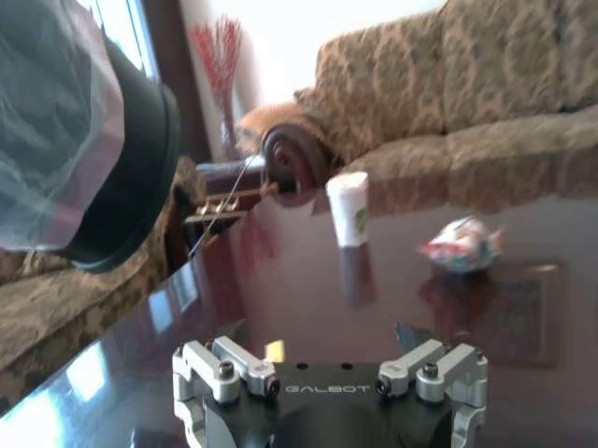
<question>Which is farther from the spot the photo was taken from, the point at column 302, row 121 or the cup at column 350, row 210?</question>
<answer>The point at column 302, row 121.</answer>
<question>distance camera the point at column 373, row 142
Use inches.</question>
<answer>Approx. 66.3 in.</answer>
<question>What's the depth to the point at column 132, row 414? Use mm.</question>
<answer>Approx. 334 mm.</answer>
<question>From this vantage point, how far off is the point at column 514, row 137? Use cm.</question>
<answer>Approx. 117.4 cm.</answer>
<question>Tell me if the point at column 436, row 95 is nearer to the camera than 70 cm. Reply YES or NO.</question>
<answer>NO.</answer>
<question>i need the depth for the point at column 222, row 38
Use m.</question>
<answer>Approx. 2.398 m.</answer>
